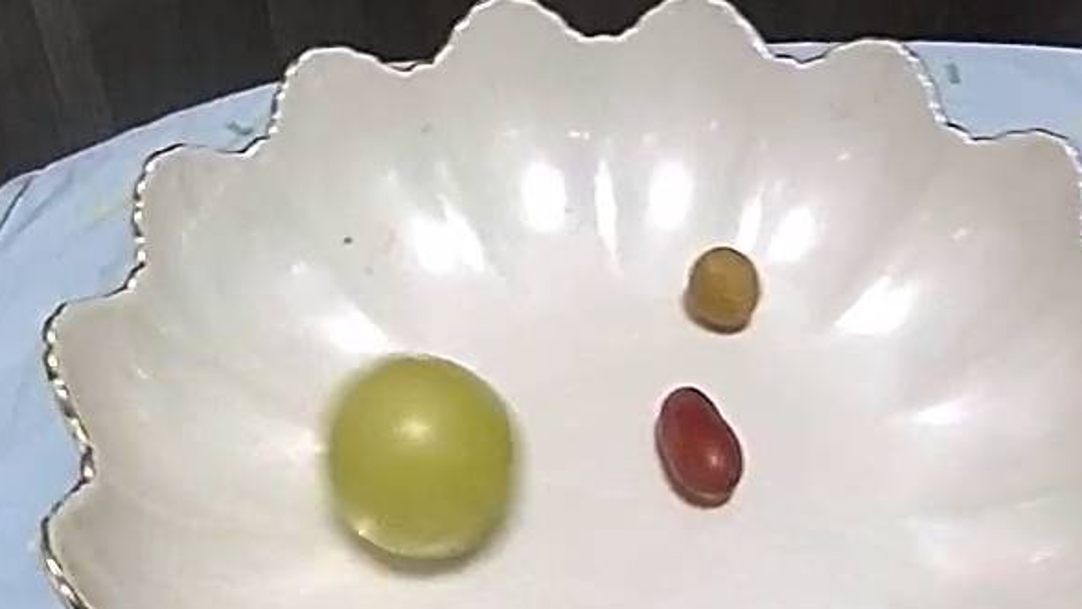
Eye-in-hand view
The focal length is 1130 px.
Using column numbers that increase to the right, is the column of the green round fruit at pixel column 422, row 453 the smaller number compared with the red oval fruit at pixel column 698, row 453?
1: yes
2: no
1
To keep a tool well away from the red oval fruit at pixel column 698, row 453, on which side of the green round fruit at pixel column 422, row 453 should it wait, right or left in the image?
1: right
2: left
2
